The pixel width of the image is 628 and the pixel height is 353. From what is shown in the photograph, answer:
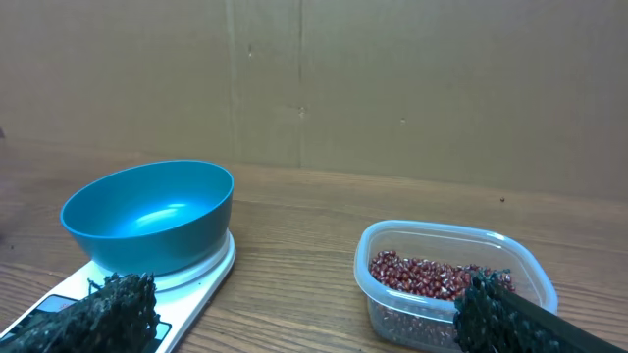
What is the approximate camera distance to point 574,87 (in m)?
0.493

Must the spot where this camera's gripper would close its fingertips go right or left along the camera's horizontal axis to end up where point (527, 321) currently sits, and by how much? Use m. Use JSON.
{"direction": "right", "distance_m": 0.047}

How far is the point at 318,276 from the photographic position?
370 millimetres

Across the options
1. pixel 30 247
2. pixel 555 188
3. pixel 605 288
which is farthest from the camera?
pixel 555 188

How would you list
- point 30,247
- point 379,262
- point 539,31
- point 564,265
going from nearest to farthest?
1. point 379,262
2. point 564,265
3. point 30,247
4. point 539,31

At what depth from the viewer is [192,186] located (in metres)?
0.415

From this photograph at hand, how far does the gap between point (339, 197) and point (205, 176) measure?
0.762 ft

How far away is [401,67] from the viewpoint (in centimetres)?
54.3

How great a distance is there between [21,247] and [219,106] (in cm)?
38.6

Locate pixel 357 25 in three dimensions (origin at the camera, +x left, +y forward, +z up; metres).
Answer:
(-0.078, 0.536, 0.252)

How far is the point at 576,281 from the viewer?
0.361 metres

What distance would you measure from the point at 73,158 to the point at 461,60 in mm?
819

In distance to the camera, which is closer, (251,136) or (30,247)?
(30,247)

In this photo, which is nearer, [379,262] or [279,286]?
[379,262]

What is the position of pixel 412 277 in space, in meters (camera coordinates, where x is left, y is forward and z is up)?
(-0.094, 0.295, -0.095)

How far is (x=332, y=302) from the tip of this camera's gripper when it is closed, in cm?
26.1

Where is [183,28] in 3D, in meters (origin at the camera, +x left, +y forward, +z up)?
(0.247, 0.610, 0.282)

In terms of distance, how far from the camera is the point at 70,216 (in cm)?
30.8

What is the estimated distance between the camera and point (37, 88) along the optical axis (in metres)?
0.748

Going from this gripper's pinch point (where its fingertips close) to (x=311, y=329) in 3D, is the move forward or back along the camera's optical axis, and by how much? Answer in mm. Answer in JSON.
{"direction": "forward", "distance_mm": 208}

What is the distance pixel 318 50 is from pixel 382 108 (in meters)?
0.154

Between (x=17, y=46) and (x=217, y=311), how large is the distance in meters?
0.815

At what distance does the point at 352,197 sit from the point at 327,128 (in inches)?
5.94

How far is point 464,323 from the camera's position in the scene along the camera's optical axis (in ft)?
0.317

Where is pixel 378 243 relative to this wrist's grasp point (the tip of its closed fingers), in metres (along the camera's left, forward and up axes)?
(-0.069, 0.234, -0.036)

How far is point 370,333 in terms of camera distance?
0.984ft

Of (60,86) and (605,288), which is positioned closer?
(605,288)
